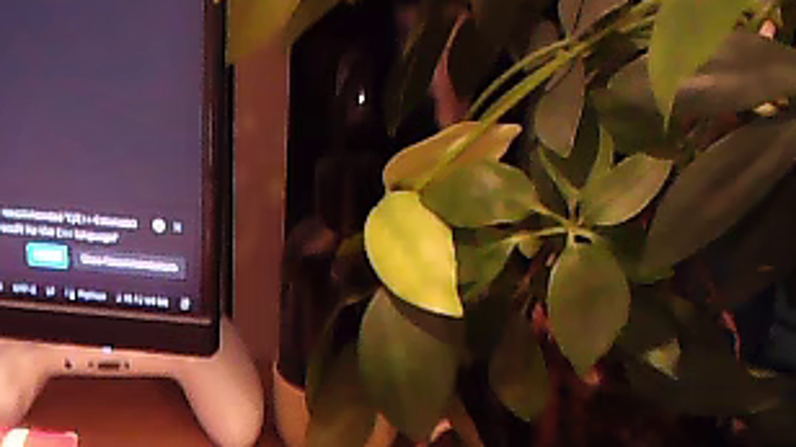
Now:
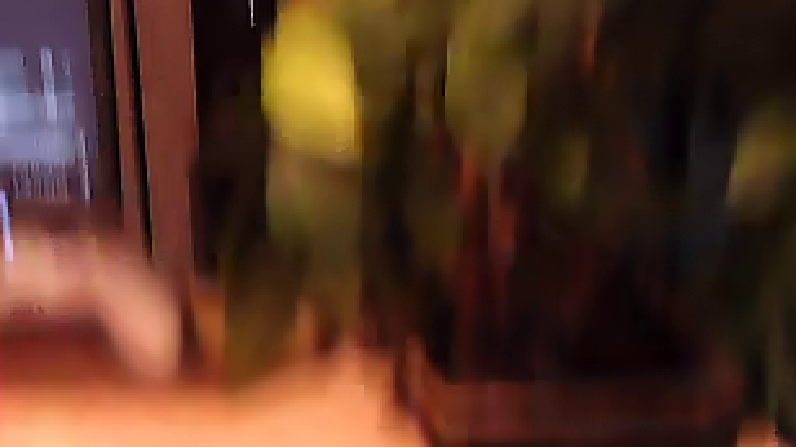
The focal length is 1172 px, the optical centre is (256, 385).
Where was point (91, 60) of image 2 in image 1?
[200, 204]
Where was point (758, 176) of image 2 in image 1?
out of view
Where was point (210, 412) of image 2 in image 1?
out of view
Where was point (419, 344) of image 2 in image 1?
out of view
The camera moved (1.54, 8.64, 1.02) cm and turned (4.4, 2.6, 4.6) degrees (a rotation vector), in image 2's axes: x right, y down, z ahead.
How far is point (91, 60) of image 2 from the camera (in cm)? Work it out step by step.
Match in image 1: (200, 204)
Lens distortion: small
Without the rotation = (200, 204) rotated by (-4.4, -2.6, -4.6) degrees = (137, 302)
Disparity in y = 302 - 60 = 242 px
Pixels from centre = 302 - 385 = -83 px
Depth = (focal length × move down - pixels from centre × move ahead) / disparity = (1172 × 8.64 - (-83) × 1.02) / 242 = (10126.08 - (-84.66)) / 242 = 10210.74 / 242 = 42.2 cm
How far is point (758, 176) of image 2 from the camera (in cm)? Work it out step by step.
Match in image 1: out of view, so can't triangulate
Depth by eye ≈ 38.7 cm
